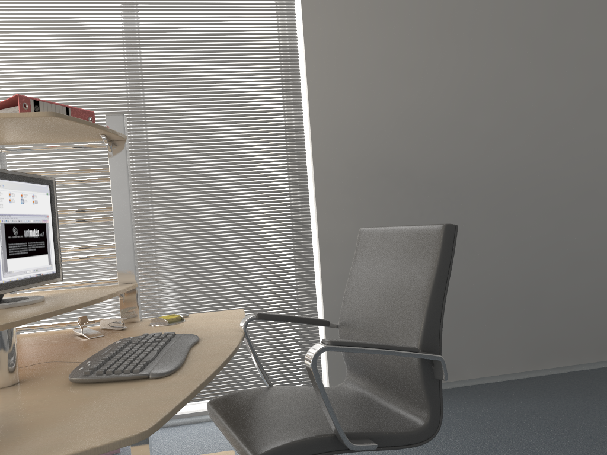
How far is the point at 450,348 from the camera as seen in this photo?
325 centimetres

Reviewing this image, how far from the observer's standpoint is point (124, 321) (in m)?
2.09

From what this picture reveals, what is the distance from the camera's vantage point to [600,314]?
344 cm

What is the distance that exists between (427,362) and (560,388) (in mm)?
2091

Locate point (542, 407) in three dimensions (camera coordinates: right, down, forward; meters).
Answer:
(1.27, 0.96, 2.80)

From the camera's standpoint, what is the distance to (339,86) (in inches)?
123

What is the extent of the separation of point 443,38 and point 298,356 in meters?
2.14

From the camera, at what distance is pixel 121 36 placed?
9.78 ft

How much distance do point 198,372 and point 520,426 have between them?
1.96 meters

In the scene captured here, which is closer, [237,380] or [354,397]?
[354,397]

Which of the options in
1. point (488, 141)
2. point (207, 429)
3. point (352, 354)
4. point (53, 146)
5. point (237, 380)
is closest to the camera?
point (352, 354)

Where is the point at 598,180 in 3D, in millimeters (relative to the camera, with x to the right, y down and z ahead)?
(1932, -305, 3444)

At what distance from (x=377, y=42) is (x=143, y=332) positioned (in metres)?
2.24

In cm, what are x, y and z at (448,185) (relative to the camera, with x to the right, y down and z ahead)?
(90, -26, 326)

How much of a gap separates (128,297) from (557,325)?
106 inches

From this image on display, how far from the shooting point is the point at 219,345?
1566 mm

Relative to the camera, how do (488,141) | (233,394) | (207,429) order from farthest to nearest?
(488,141)
(207,429)
(233,394)

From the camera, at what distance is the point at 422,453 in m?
2.37

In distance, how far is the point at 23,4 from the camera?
2889mm

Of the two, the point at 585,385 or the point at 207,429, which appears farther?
the point at 585,385

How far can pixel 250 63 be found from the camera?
3.11 m

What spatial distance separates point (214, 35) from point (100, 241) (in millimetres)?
1358

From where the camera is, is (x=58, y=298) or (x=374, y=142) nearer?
(x=58, y=298)
